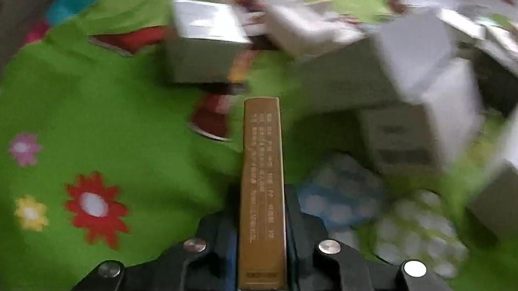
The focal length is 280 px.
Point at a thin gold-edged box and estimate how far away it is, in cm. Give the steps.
Location: (262, 190)
Edges: (239, 196), (284, 196)
Size in pixels = 284 - 239 = 45 px
Actual size ~ 1.5 cm
Distance = focal length * actual size / size in pixels = 280 * 1.5 / 45 = 9.3 cm
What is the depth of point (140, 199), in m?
0.118
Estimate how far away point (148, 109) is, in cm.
15.0
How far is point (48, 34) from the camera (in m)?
0.145
